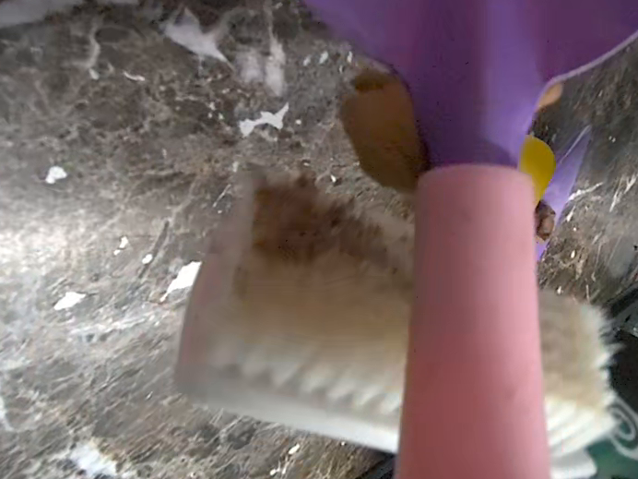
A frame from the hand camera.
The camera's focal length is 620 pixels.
Is the spot at <443, 295> or the spot at <190, 72> the nearer one?

The spot at <443, 295>.

Is the spot at <376, 435> or the spot at <100, 96> the nearer one?

The spot at <376, 435>.

Is the spot at <355, 388> or the spot at <78, 429> the nearer one?

The spot at <355, 388>.

Is the spot at <174, 60> nearer than 23 cm to the camera or not? Reply YES or NO.

YES.

How far is the spot at <355, 388> away from the spot at <443, 295>?

3.4 cm.

Give an estimate of the distance between the spot at <174, 60> and the spot at <78, 429>.

10.4 cm.

